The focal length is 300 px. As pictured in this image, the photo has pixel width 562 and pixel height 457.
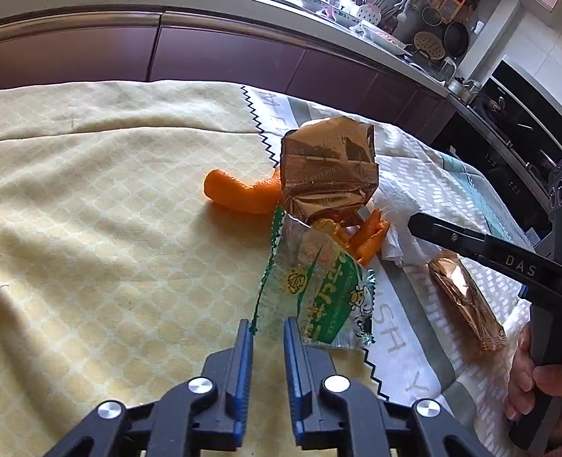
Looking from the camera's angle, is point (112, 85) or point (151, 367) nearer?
point (151, 367)

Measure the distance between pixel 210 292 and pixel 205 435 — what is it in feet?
0.26

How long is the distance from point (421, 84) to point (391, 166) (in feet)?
3.15

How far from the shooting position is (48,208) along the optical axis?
121 mm

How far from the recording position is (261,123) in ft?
0.82

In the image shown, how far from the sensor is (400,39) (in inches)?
55.99

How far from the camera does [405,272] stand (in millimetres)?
209

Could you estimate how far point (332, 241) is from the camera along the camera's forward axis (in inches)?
5.29

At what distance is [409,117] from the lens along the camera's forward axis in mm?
1180

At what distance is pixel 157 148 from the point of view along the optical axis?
0.18 meters

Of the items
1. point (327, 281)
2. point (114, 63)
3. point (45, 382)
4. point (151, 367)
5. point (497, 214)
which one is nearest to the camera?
point (45, 382)

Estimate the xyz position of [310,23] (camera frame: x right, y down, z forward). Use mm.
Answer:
(69, -441, 528)

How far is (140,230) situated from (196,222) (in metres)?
0.03

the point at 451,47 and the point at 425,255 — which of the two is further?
the point at 451,47

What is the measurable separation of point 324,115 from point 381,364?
257 mm

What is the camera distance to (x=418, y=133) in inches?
53.05

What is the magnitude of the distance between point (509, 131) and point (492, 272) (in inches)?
53.29

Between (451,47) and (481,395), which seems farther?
(451,47)

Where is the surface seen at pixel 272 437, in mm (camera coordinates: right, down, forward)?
(-3, 85, 101)

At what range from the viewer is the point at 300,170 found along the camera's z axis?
15.1 cm

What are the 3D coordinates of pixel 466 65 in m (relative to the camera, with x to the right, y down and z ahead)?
(1.180, -1.059, 1.418)

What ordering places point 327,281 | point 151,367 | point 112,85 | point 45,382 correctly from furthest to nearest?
point 112,85
point 327,281
point 151,367
point 45,382

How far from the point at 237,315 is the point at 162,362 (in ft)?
0.14
